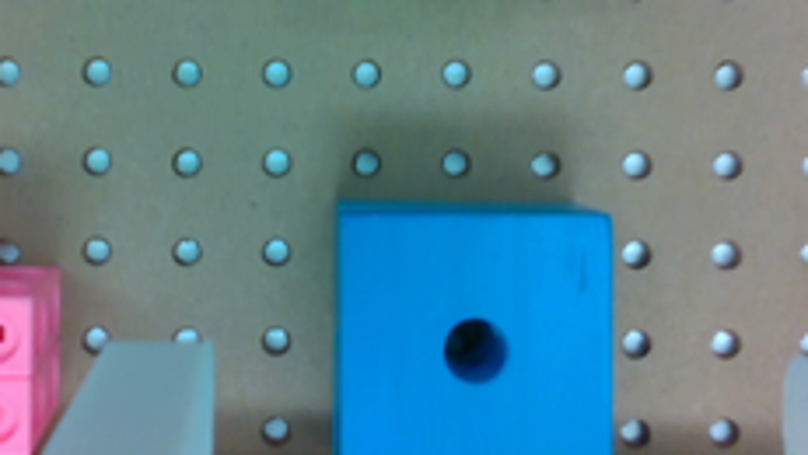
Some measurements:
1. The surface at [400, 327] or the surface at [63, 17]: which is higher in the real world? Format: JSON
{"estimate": "surface at [400, 327]"}
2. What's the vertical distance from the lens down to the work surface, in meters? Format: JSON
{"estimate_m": 0.302}
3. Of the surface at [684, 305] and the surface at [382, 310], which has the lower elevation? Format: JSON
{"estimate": "surface at [684, 305]"}
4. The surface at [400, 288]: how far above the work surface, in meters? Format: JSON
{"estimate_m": 0.032}
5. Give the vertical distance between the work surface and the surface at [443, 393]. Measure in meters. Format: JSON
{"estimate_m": 0.031}
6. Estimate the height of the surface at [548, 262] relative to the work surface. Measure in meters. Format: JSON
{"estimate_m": 0.031}
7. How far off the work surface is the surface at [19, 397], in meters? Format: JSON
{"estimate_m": 0.039}
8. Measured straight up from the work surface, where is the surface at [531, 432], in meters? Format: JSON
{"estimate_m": 0.030}
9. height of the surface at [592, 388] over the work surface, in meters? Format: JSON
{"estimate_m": 0.031}
